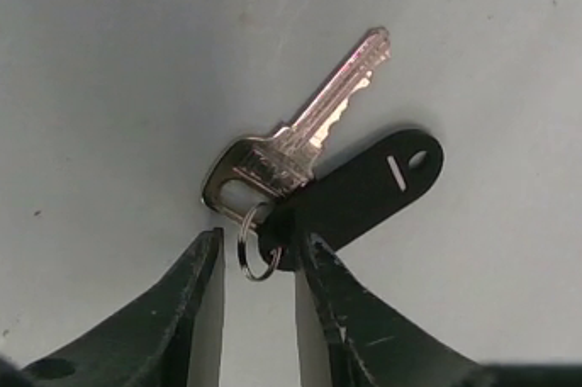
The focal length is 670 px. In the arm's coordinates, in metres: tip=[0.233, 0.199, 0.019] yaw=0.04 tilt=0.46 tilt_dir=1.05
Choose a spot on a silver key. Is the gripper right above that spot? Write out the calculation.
Silver key: pixel (274, 165)
Spot straight below the gripper: (252, 230)
Offset right in the image: about 0.006 m
Offset up in the image: about 0.016 m
Image right, in the arm's axes = (cos(yaw), sin(yaw)) = (cos(0.04), sin(0.04)) = (0.999, 0.040)
Image up, in the arm's axes = (-sin(yaw), cos(yaw)) = (-0.040, 0.999)
Move = offset right * image right + offset up * image up = 0.006 * (0.999, 0.040) + 0.016 * (-0.040, 0.999) = (0.005, 0.016) m
New position = tip + move = (0.233, 0.199) + (0.005, 0.016) = (0.238, 0.215) m
Length of the move = sqrt(0.005^2 + 0.016^2) = 0.017 m
Lined up (within 0.02 m)? 0.017 < 0.02, so yes
